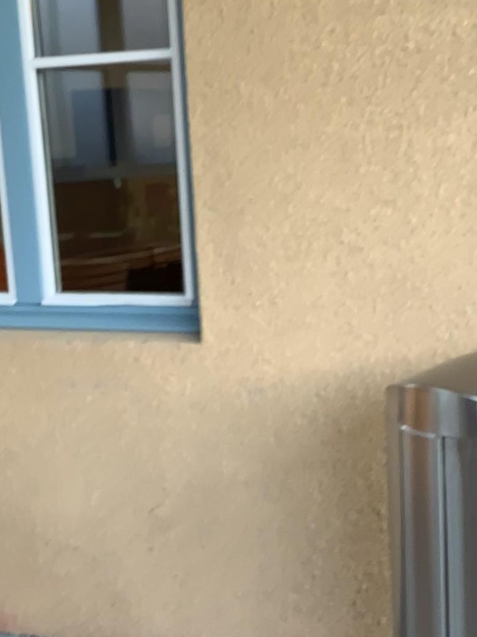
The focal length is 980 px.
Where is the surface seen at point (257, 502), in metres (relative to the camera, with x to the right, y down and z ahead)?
(0.06, 0.54, 2.88)

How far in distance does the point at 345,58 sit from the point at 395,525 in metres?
1.18

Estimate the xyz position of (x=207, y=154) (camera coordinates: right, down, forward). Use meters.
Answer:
(-0.09, -0.46, 2.72)

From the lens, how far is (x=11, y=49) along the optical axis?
2996mm

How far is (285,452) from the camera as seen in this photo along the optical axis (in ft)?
9.25

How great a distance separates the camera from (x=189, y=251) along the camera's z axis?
9.22 ft

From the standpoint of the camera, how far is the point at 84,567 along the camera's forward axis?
312 cm

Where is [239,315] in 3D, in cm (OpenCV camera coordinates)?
(0, -1, 278)

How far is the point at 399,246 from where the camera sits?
2.60 m

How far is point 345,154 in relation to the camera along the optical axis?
2.59 m

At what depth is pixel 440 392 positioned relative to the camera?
6.79ft

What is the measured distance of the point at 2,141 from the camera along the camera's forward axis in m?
3.06

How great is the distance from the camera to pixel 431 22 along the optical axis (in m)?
2.45
